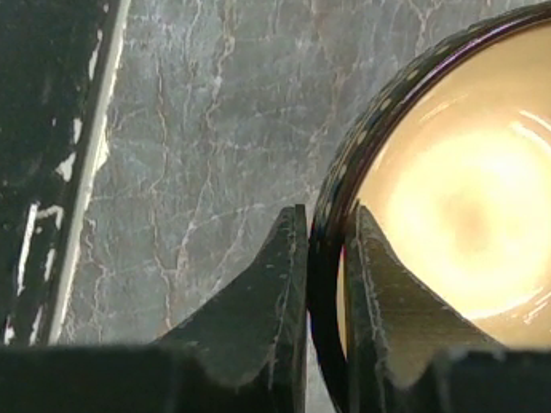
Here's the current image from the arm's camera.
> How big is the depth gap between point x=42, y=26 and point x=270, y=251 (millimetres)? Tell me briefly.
80 mm behind.
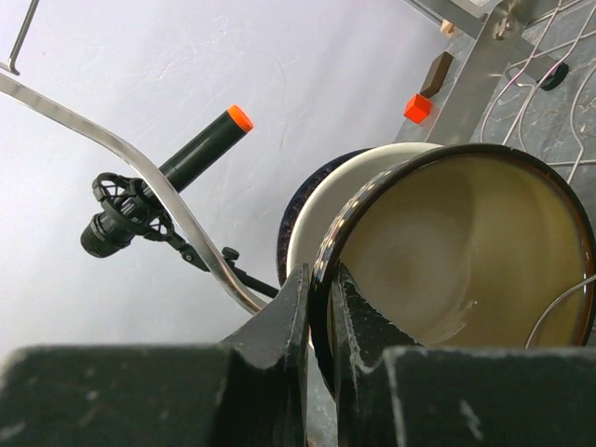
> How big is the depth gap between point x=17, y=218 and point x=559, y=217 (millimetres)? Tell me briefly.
488 mm behind.
